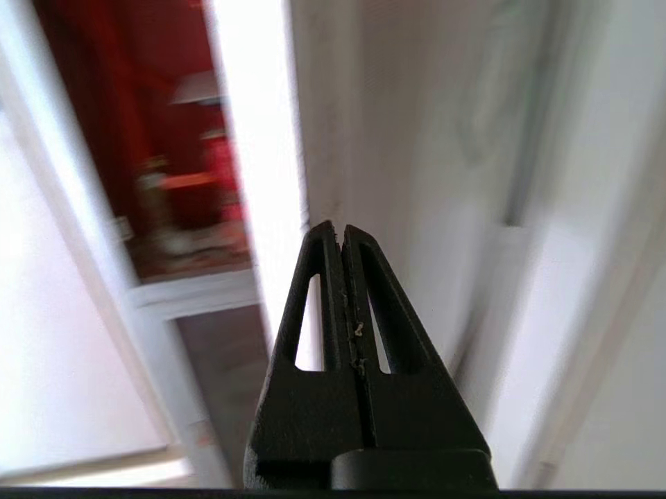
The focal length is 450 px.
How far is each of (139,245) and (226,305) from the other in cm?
17.1

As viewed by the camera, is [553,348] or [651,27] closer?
[651,27]

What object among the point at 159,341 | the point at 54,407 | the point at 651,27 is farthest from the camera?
the point at 54,407

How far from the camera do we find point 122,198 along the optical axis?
2.106 feet

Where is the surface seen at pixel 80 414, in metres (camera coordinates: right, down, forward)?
(-0.653, 0.426, 1.113)

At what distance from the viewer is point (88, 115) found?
0.556 meters

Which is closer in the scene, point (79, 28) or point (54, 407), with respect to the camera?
point (79, 28)

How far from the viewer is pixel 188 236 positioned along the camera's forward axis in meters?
0.743

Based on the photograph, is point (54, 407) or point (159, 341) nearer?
point (159, 341)

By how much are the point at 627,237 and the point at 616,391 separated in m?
0.231

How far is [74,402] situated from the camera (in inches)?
42.76

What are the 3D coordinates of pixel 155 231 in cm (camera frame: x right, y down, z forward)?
(-29.1, -2.9, 71.5)

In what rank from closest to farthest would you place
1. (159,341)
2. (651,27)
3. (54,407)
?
1. (651,27)
2. (159,341)
3. (54,407)

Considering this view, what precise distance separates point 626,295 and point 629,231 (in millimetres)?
96

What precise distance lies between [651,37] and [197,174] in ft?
1.920

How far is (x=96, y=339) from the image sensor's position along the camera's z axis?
990mm

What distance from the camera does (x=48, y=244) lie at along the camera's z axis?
841 millimetres

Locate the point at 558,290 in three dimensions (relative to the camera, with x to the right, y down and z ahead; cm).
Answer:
(34.2, 6.3, 71.2)

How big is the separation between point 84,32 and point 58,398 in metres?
0.911

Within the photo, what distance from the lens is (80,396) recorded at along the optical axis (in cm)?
107.8

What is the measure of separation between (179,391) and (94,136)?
49.1 cm

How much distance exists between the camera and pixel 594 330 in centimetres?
68.3

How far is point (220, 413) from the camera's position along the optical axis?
88.9cm
